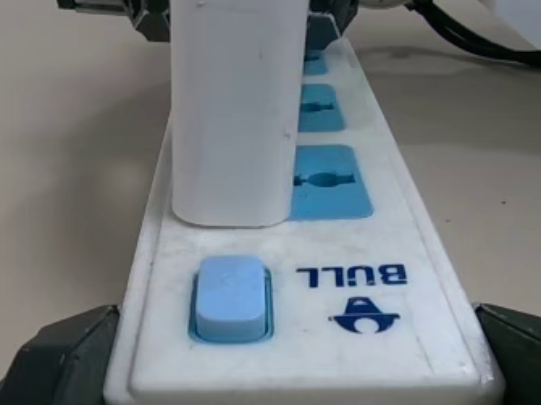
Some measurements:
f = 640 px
To grasp the blue switch located at (234, 291), the gripper must open about 1.2 centimetres.
The distance from the camera to the blue switch located at (234, 291) is 9.8 centimetres.
